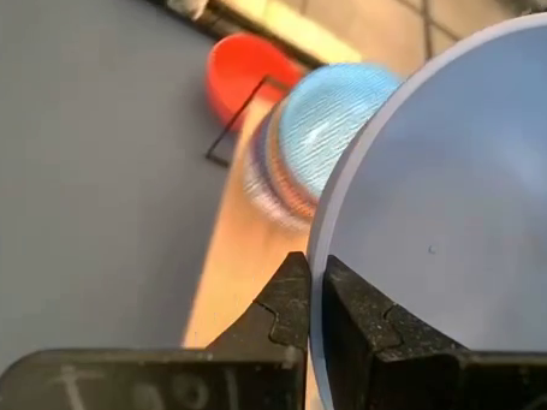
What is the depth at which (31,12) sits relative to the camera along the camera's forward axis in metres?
0.51

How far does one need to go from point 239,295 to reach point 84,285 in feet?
0.64

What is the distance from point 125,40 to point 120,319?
40.0cm

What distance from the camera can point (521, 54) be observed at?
115mm

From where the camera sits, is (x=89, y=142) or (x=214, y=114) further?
(x=214, y=114)

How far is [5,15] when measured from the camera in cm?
49.0

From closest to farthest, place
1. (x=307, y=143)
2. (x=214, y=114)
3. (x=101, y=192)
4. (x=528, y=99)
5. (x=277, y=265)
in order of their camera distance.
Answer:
(x=528, y=99) < (x=307, y=143) < (x=277, y=265) < (x=101, y=192) < (x=214, y=114)

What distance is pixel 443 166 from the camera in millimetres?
137

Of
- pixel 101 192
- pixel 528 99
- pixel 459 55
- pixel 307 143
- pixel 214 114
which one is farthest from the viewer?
pixel 214 114

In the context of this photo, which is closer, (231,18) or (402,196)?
(402,196)

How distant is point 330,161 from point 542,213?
6.43 inches

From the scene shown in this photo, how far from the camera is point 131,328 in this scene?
17.03 inches

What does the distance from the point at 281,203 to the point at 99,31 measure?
0.43 m

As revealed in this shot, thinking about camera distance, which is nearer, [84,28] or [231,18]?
[84,28]

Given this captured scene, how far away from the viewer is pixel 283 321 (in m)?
0.07

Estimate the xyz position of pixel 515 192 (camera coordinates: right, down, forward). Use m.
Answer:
(0.093, -0.005, 0.147)

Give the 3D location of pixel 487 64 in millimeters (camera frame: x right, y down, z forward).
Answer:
(65, -43, 116)

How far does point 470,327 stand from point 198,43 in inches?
24.31

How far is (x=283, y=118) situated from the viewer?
28.9 centimetres

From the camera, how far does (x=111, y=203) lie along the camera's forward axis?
471mm

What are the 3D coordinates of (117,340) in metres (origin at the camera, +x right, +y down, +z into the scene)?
(-0.171, 0.148, 0.421)

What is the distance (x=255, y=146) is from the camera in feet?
1.08

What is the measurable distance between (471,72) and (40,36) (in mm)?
562
